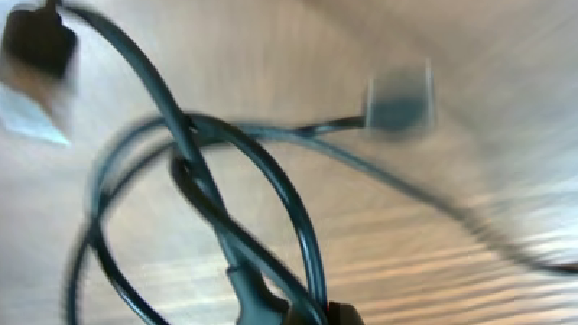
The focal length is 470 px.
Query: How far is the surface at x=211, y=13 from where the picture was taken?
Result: 19 cm
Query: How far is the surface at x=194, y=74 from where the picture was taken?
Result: 20 cm
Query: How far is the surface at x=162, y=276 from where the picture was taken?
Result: 24 cm
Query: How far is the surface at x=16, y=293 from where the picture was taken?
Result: 26 cm
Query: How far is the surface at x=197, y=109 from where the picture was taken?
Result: 21 cm
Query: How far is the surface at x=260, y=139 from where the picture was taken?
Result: 21 cm
